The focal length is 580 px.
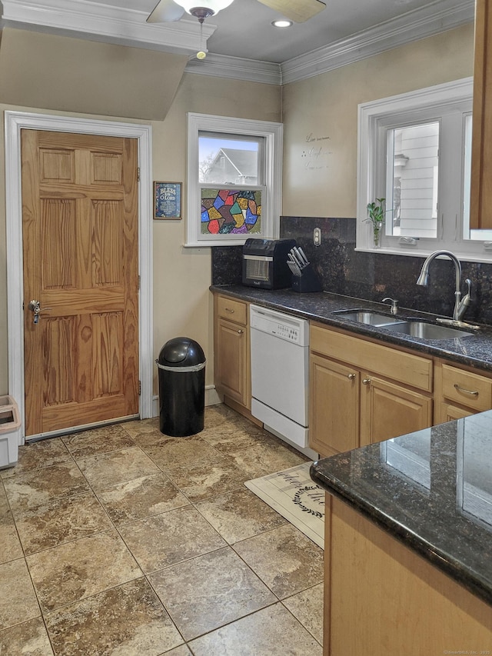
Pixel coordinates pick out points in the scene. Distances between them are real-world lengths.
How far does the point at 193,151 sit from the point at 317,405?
2.11 meters

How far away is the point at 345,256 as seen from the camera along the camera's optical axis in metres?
4.01

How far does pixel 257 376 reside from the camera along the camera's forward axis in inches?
157

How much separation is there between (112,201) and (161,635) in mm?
2827

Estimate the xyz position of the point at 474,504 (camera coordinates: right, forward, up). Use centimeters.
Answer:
(45, 113, -35)

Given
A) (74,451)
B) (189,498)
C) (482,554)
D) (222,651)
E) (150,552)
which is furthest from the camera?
(74,451)

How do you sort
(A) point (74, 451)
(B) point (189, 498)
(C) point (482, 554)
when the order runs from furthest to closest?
(A) point (74, 451) → (B) point (189, 498) → (C) point (482, 554)

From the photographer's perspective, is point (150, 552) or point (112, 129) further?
point (112, 129)

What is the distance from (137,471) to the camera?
347 cm

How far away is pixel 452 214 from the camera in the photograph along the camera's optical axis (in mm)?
3289

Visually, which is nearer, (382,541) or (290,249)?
(382,541)

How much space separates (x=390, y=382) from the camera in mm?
2863

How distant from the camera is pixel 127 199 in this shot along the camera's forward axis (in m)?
4.05

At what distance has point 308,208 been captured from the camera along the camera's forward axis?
4340mm

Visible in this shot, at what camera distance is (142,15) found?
3.29 meters

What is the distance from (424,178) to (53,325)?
258 cm

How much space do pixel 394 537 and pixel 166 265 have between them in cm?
344

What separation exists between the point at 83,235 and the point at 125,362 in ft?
3.15

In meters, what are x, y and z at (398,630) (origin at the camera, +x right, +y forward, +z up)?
(0.29, 1.11, -0.58)

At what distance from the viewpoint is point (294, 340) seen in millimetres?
3508

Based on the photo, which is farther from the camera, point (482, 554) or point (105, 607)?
point (105, 607)

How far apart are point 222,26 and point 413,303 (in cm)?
206

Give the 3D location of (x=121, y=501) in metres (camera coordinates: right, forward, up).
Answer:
(-0.67, 3.12, -0.94)
